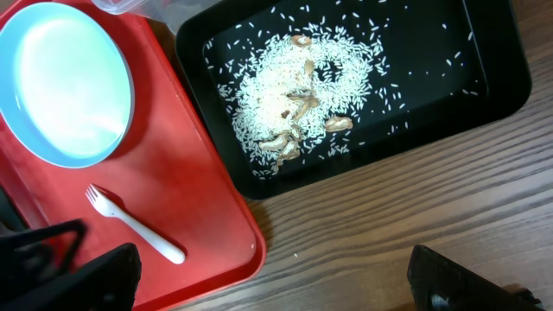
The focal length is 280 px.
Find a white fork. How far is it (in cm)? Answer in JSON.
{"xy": [106, 207], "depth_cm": 36.0}
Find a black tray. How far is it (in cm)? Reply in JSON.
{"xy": [441, 113], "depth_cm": 27.2}
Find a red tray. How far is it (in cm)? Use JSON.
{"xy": [164, 172], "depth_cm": 34.1}
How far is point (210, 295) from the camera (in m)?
0.368
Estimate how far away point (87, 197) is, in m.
0.366
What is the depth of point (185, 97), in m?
0.304
